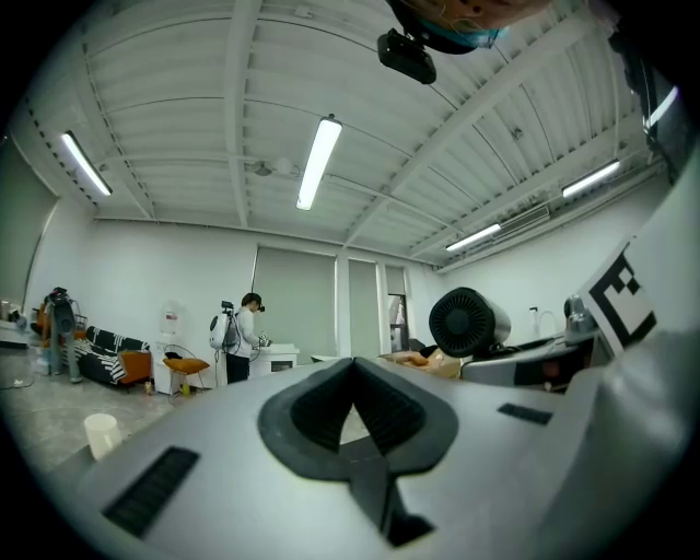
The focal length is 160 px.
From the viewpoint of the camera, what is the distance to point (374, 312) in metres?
3.30

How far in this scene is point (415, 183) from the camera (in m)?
1.90

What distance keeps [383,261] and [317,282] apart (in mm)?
1576

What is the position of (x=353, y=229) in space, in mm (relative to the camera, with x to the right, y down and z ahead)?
(70, -878, 2838)

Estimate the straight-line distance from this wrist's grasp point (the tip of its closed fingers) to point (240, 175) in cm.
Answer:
225.6

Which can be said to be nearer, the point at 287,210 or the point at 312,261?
the point at 287,210

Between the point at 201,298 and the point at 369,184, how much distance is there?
2941 mm

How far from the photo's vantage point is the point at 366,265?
3535 millimetres

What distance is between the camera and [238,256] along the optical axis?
2.45 meters

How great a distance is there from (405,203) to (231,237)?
2825 mm

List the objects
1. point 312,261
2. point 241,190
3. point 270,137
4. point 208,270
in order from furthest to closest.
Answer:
point 312,261 > point 208,270 > point 241,190 > point 270,137

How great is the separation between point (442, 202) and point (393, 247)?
150.2 cm

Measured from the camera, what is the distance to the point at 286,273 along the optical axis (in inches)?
109.99

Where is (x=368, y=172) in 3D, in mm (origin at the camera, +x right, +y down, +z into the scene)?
(218, -1278, 1770)

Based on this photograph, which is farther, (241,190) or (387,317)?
(387,317)

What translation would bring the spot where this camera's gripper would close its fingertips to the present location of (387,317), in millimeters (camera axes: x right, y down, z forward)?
(778, 757, 3214)

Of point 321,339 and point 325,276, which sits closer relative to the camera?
point 321,339

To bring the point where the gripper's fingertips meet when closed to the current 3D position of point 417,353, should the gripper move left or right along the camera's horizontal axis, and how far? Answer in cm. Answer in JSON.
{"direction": "right", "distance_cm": 115.2}

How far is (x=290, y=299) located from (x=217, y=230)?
180.2 centimetres

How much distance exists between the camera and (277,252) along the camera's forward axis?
2830mm

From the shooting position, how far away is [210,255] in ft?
7.33

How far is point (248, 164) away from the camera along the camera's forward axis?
4.967 ft

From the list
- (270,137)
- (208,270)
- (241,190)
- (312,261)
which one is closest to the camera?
(270,137)

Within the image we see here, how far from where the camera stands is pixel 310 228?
2.86 metres

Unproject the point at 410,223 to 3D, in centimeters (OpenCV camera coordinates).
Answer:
(109.1, -99.1, 278.0)

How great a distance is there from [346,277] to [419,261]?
2.15 metres

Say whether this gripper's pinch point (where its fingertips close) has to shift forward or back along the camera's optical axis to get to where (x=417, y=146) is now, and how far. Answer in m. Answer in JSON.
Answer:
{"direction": "forward", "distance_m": 1.275}
